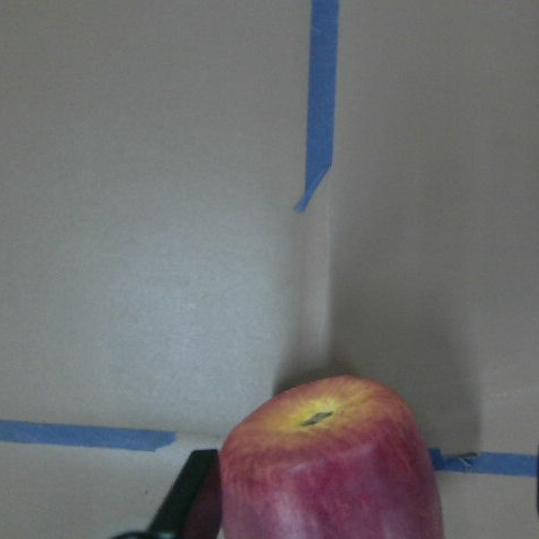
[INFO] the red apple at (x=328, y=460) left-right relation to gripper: Left.
